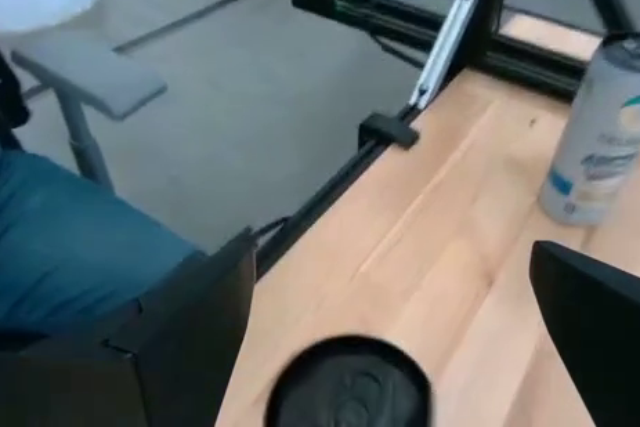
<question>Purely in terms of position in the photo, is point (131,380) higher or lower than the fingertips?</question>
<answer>Lower.</answer>
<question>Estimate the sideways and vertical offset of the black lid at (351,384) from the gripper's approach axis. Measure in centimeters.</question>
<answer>Left: 1 cm, down: 6 cm.</answer>
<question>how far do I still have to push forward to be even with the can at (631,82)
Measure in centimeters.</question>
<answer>19 cm.</answer>
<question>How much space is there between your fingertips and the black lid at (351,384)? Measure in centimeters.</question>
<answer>6 cm.</answer>
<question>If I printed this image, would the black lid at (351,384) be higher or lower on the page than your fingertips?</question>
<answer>Lower.</answer>
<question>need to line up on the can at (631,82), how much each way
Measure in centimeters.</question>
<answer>Right: 17 cm, up: 1 cm.</answer>
